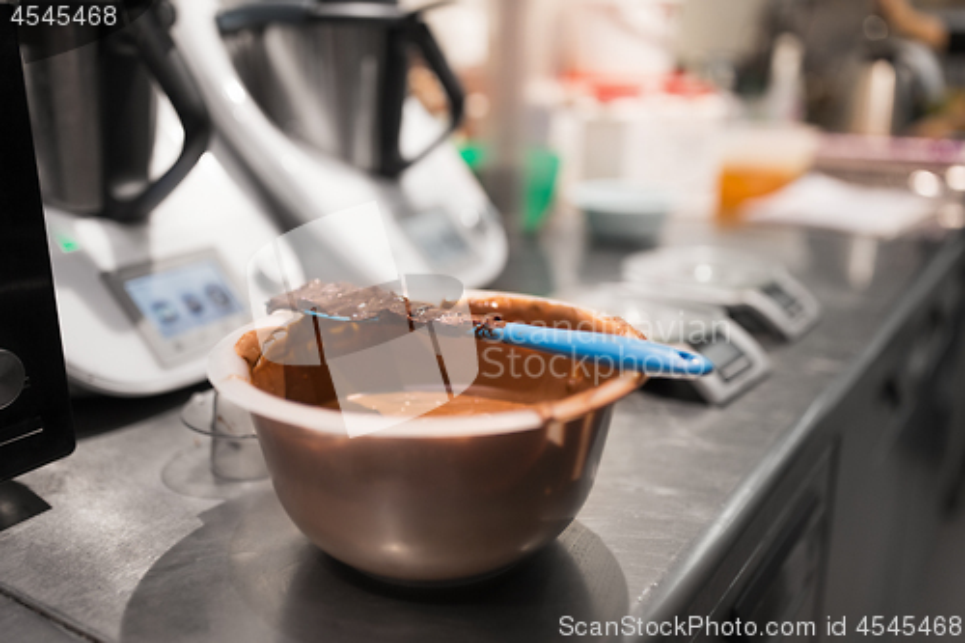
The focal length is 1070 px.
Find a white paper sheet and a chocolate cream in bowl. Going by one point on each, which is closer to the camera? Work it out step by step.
White paper sheet: at (844, 207), depth: about 178.4 cm
Chocolate cream in bowl: at (433, 460), depth: about 55.1 cm
Compare the depths: 55.1 < 178.4
Closer: chocolate cream in bowl
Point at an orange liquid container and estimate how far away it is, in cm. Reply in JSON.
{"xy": [761, 163], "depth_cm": 191.5}
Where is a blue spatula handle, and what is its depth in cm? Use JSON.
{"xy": [606, 350], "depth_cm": 59.6}
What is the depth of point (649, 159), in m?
1.740
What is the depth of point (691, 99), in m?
1.721
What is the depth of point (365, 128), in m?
1.131
